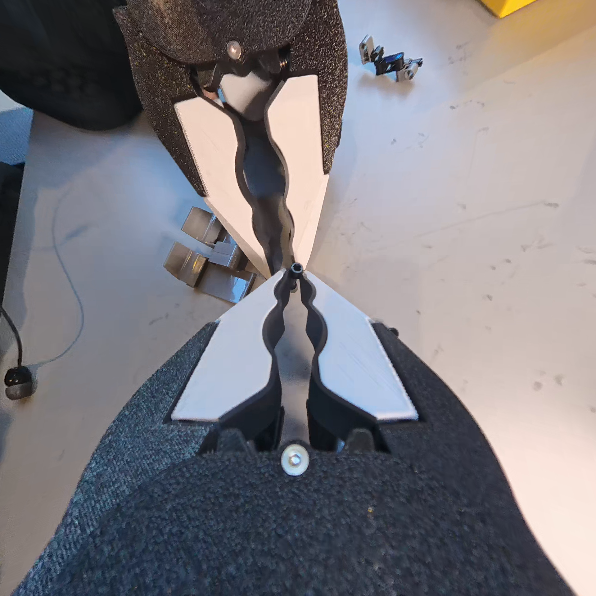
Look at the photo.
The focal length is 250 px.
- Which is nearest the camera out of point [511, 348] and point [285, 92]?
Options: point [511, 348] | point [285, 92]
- point [285, 92]
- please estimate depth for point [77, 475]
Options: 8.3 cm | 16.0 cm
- 16.0 cm
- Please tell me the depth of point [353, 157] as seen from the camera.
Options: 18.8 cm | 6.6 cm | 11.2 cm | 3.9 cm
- 18.8 cm
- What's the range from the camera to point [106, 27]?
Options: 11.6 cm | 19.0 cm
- 19.0 cm
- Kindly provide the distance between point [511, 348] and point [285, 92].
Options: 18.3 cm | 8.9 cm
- 18.3 cm
